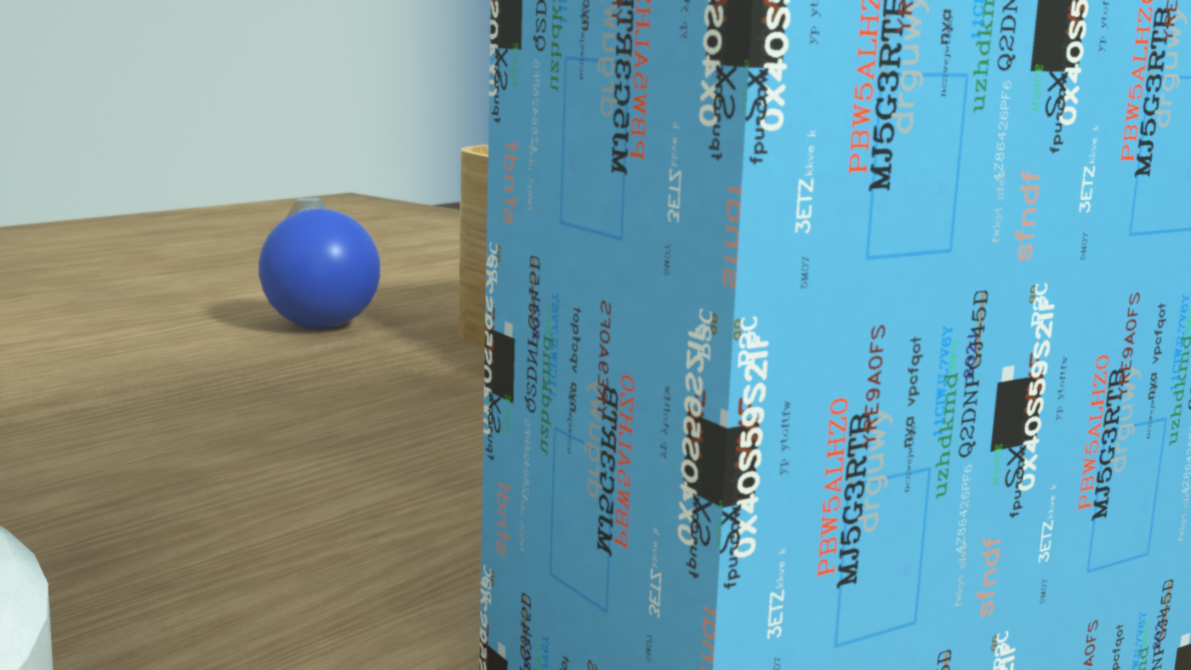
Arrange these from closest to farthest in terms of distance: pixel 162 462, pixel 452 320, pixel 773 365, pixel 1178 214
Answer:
pixel 773 365, pixel 1178 214, pixel 162 462, pixel 452 320

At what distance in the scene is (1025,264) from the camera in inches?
7.51

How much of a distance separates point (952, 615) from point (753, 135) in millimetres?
82

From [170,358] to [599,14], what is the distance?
30.1 cm

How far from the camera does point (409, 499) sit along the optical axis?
1.061 ft

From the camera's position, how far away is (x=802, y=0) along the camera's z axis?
0.159m

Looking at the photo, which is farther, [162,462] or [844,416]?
[162,462]

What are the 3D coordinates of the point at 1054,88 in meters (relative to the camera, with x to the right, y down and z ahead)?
(0.063, -0.034, 0.186)

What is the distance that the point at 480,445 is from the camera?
36.6 cm

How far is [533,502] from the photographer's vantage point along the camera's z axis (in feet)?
0.683

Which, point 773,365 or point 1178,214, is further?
point 1178,214

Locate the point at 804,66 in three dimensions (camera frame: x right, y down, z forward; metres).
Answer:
(0.025, -0.032, 0.161)

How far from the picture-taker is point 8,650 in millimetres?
171

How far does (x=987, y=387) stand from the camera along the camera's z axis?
0.629ft

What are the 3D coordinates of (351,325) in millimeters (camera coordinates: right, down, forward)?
(-89, -4, 499)

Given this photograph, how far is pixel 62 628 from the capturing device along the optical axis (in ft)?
0.822

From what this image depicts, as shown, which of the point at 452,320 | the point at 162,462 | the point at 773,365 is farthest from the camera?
the point at 452,320

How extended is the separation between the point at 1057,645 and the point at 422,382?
0.816 ft

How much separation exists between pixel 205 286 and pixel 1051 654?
1.374 feet

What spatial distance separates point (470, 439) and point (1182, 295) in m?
0.204

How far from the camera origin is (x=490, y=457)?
8.61 inches

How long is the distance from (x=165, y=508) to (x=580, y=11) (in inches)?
7.09

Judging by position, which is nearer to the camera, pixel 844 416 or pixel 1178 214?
pixel 844 416
